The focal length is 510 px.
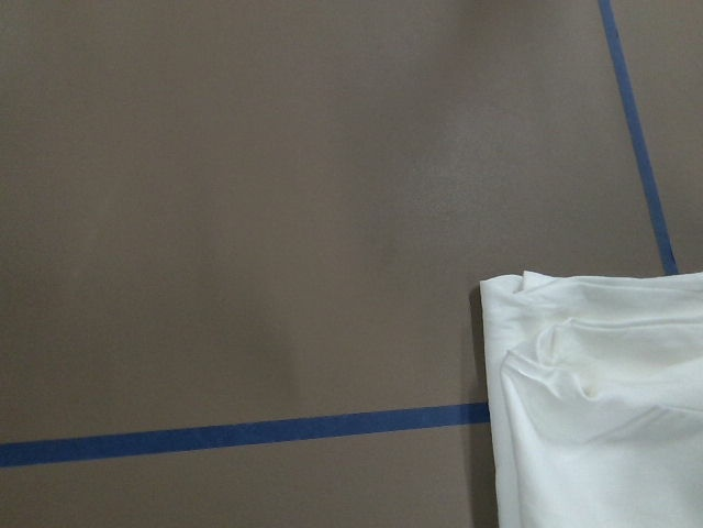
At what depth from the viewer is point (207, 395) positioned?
245 mm

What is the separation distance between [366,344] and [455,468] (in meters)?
0.075

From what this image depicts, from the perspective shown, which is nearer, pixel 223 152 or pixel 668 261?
pixel 223 152

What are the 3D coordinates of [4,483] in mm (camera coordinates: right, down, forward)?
(-151, 94, 221)

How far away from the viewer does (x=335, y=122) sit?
297 mm

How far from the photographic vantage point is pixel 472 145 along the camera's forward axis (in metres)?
0.307

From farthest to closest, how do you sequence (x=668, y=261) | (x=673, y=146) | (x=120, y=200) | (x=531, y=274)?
1. (x=673, y=146)
2. (x=668, y=261)
3. (x=531, y=274)
4. (x=120, y=200)

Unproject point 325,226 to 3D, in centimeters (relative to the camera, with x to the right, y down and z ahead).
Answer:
(-1.4, -2.2, 27.8)

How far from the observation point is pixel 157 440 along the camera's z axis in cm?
23.5

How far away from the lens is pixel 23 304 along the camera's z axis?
0.243m

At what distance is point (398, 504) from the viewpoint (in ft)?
0.804

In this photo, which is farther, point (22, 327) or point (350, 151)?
point (350, 151)

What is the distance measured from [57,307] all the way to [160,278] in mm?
49

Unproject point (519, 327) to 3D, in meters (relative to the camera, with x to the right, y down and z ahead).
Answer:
(0.090, 0.032, 0.276)

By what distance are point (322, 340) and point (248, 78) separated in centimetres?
15.7

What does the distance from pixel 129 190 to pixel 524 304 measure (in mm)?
220

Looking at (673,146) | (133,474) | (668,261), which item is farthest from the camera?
(673,146)

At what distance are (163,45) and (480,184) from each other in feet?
0.653

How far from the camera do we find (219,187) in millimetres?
276

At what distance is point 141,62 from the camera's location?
11.26 inches

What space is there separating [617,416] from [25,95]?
0.360 m

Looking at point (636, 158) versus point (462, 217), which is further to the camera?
point (636, 158)

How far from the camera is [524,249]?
29.4cm
